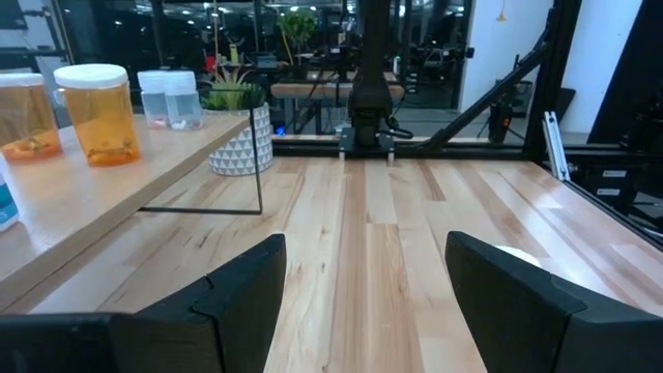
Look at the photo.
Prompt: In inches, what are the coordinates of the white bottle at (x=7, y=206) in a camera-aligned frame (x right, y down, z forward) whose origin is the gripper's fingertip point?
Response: (-7.1, -0.4, 2.5)

